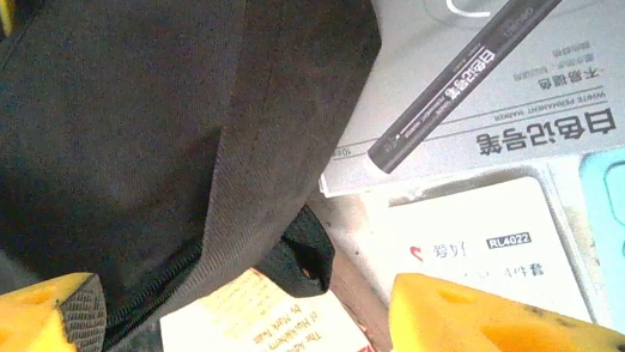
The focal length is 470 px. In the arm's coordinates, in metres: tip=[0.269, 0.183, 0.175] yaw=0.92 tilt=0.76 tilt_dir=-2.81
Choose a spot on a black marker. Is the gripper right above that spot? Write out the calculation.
Black marker: pixel (483, 72)
Where the gripper would land: (458, 176)
Gap right in the image ≈ 0.016 m
Gap up in the image ≈ 0.047 m
Image right, in the arm's axes = (cos(yaw), sin(yaw)) = (cos(0.92), sin(0.92)) = (0.606, 0.796)
Image up, in the arm's axes = (-sin(yaw), cos(yaw)) = (-0.796, 0.606)
Move = gap right × image right + gap up × image up = 0.016 × (0.606, 0.796) + 0.047 × (-0.796, 0.606) = (-0.028, 0.041) m
Goal = tip + move = (0.269, 0.183) + (-0.028, 0.041) = (0.241, 0.224) m
Length of the move = √((-0.028)² + 0.041²) = 0.050 m
Lined up (within 0.02 m)? 0.050 ≥ 0.02, so no
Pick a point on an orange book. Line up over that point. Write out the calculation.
Orange book: pixel (261, 335)
Where the gripper would land: (458, 176)
Gap right in the image ≈ -0.102 m
Gap up in the image ≈ -0.103 m
Image right, in the arm's axes = (cos(yaw), sin(yaw)) = (cos(0.92), sin(0.92)) = (0.606, 0.796)
Image up, in the arm's axes = (-sin(yaw), cos(yaw)) = (-0.796, 0.606)
Move = gap right × image right + gap up × image up = -0.102 × (0.606, 0.796) + (-0.103) × (-0.796, 0.606) = (0.020, -0.144) m
Goal = tip + move = (0.269, 0.183) + (0.020, -0.144) = (0.289, 0.039) m
Length of the move = √(0.020² + (-0.144)²) = 0.145 m
Lined up before moving (within 0.02 m)? 0.145 ≥ 0.02, so no
